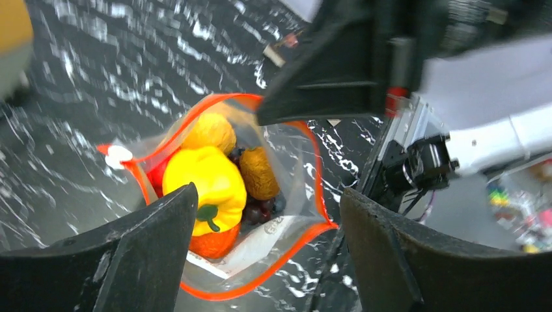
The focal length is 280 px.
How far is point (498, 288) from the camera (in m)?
0.048
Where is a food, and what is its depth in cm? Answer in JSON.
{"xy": [259, 179], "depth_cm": 30.4}
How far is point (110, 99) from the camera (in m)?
0.410
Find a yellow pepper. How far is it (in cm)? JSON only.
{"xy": [202, 166], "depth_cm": 24.5}
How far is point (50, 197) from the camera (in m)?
0.336
